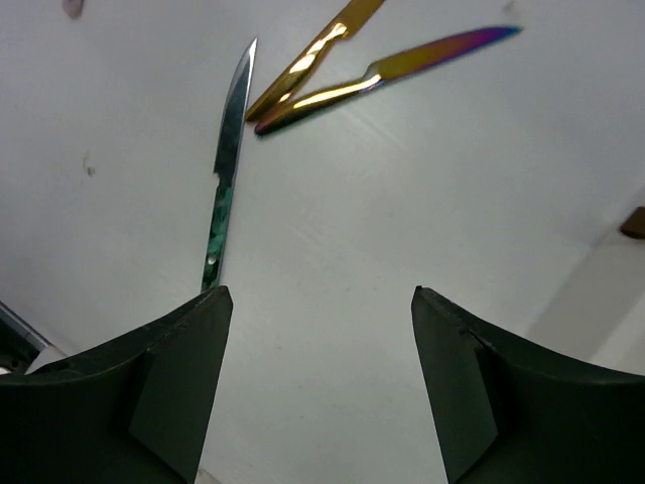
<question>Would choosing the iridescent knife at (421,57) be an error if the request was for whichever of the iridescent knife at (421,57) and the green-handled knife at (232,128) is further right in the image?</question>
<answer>no</answer>
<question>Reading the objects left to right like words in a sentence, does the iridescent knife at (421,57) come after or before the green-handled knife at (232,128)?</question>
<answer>after</answer>
